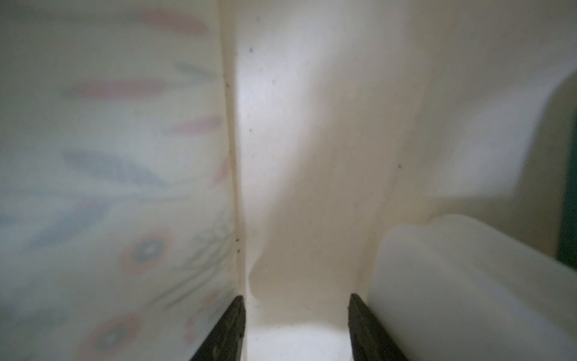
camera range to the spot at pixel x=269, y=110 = 0.076 m.
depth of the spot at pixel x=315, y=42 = 0.067 m.
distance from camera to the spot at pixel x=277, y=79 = 0.071 m.
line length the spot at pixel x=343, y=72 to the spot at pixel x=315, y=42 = 0.013 m.
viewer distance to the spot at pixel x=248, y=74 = 0.071 m.
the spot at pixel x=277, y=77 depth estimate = 0.070 m.
